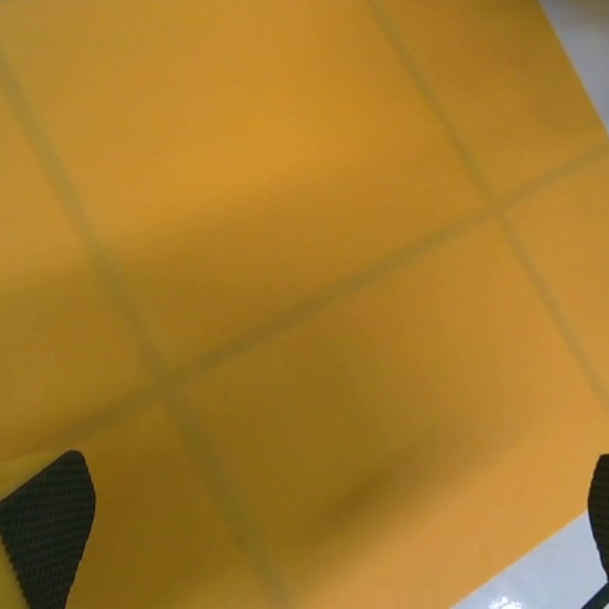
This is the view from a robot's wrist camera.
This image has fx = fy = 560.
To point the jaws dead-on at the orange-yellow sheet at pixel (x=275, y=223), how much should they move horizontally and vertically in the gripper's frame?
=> Left: 1.6 cm, up: 2.3 cm
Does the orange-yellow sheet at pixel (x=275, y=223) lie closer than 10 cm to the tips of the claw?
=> Yes
